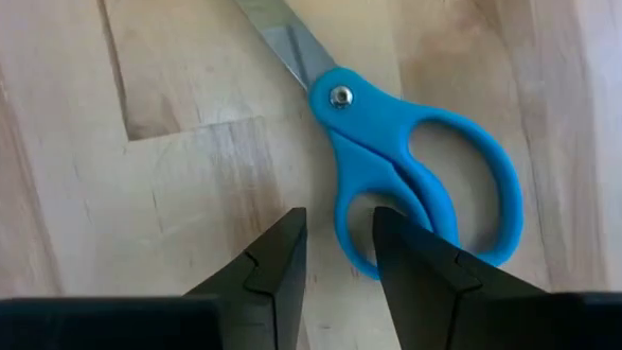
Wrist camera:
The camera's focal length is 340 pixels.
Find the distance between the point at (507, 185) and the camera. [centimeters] around 11 centimeters
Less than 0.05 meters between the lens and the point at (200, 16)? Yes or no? no
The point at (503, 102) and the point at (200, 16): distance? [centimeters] around 10 centimeters
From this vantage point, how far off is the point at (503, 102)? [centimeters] around 11 centimeters
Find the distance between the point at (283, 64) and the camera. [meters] around 0.11 meters
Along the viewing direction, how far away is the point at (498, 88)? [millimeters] around 107 millimeters
